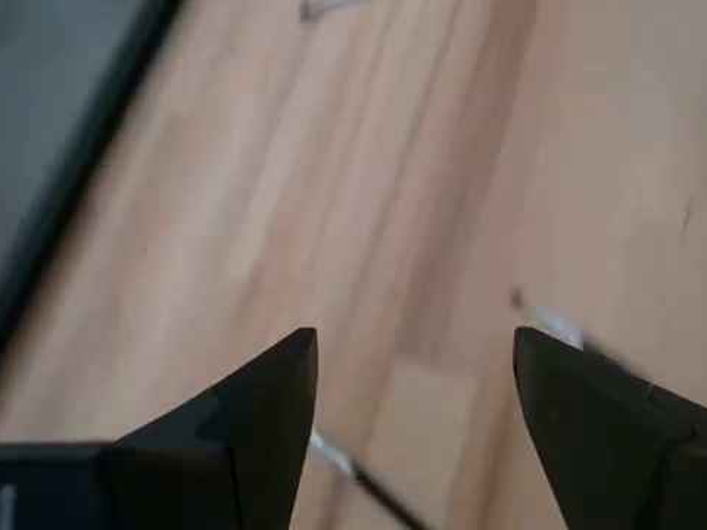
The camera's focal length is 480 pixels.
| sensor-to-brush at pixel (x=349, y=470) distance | 22.3 centimetres. |
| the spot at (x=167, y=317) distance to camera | 28.8 centimetres. |
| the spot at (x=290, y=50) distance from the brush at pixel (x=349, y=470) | 26.8 centimetres. |
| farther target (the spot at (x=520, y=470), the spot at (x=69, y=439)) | The spot at (x=69, y=439). |
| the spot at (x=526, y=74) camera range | 26.1 centimetres. |
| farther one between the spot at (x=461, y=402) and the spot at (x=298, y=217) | The spot at (x=298, y=217). |
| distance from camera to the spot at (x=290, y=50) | 32.8 centimetres. |
